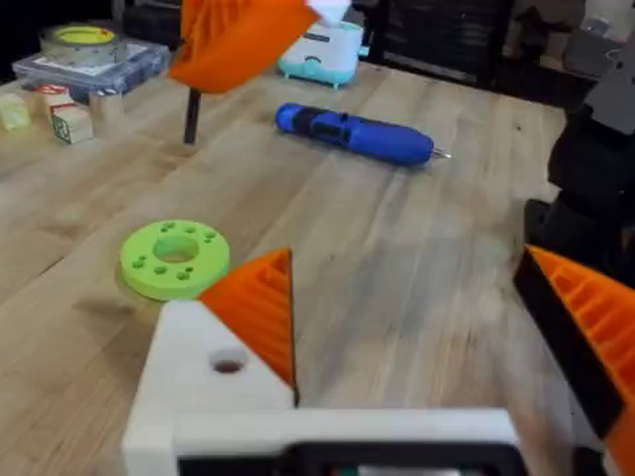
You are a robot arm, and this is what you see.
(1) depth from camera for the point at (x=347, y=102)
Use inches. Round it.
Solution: It's about 30 inches away.
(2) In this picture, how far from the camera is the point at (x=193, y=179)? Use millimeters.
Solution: The point at (x=193, y=179) sits about 520 millimeters away.
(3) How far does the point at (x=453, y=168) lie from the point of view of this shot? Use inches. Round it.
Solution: I'd estimate 25 inches.
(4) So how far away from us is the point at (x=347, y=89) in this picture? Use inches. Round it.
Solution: That's 32 inches.
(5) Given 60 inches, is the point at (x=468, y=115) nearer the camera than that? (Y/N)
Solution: Y.
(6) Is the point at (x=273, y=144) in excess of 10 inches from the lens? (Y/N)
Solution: Y.
